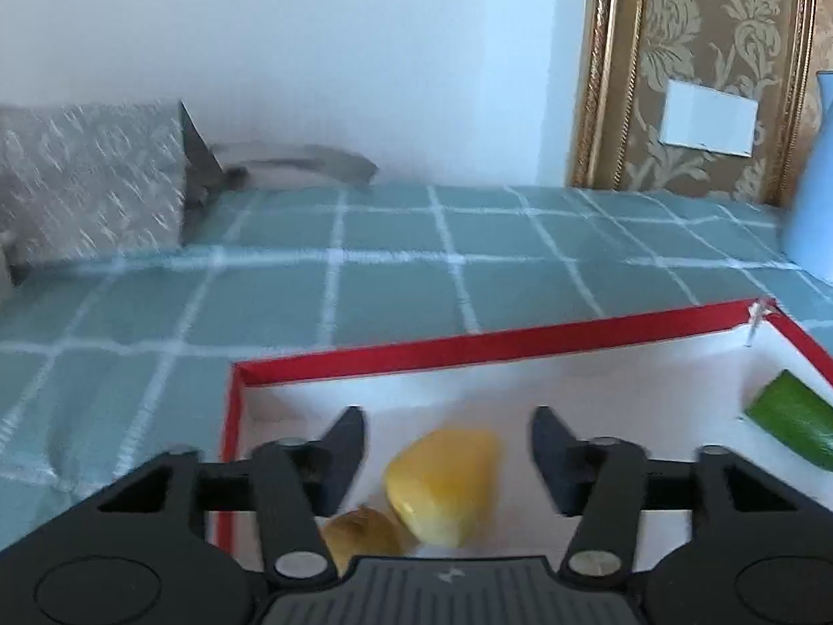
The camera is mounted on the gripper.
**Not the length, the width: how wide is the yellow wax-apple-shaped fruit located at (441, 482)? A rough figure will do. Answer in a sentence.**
The width of the yellow wax-apple-shaped fruit located at (441, 482) is 4 cm.

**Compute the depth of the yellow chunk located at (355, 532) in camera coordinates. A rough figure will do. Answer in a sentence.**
The yellow chunk located at (355, 532) lies at roughly 15 cm from the camera.

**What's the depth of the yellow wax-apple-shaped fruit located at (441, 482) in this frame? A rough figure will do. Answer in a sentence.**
From the viewpoint of this photo, the yellow wax-apple-shaped fruit located at (441, 482) is 17 cm away.

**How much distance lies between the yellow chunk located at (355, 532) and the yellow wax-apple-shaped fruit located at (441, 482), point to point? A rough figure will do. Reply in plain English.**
Straight-line distance, the yellow chunk located at (355, 532) to the yellow wax-apple-shaped fruit located at (441, 482): 4 cm.

